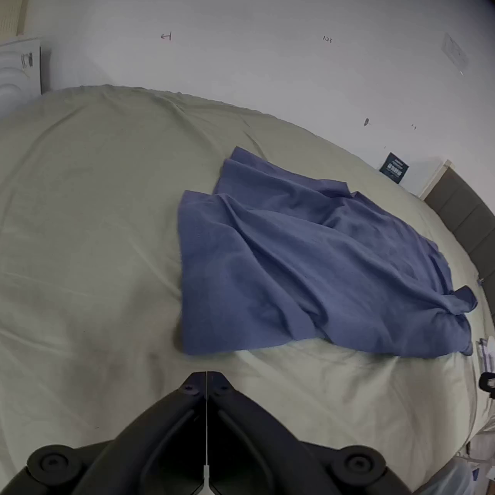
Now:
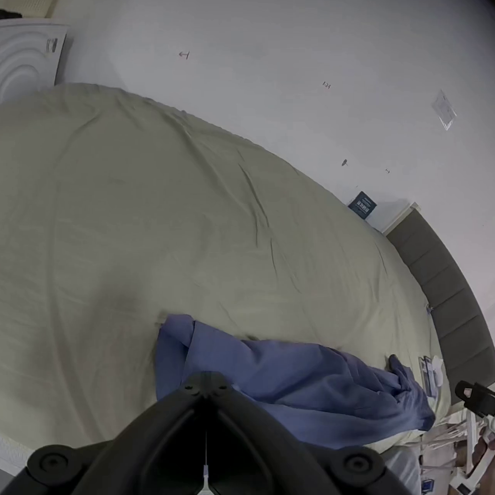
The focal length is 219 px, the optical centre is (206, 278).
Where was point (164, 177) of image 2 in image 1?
[141, 156]
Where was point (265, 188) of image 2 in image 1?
[282, 153]
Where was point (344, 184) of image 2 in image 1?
[370, 146]
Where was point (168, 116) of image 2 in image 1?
[157, 98]
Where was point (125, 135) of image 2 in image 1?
[99, 123]
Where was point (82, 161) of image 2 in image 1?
[41, 161]
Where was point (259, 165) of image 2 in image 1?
[272, 132]
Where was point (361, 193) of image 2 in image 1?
[391, 155]
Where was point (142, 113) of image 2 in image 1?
[126, 100]
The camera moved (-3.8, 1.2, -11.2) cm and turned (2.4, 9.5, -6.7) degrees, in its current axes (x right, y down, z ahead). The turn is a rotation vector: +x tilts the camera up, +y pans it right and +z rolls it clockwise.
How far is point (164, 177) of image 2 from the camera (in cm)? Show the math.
Same point in image 1: (141, 156)
Lens distortion: too large to triangulate
Depth by eye ≈ 36.9 cm
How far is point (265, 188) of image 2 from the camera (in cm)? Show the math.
Same point in image 1: (282, 153)
Lens distortion: too large to triangulate
Depth by eye ≈ 53.7 cm
